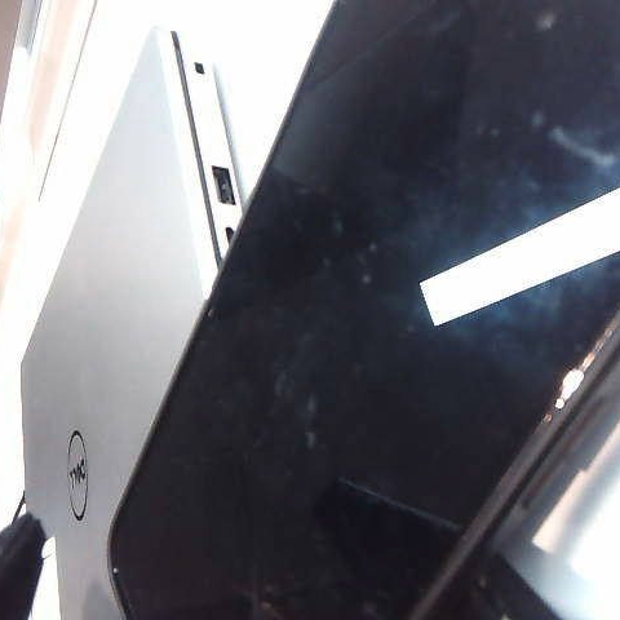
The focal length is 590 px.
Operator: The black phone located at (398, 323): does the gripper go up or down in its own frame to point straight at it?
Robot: up
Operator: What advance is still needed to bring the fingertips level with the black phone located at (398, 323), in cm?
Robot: 1.4
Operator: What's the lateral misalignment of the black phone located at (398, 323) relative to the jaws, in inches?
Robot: 0.9 to the right
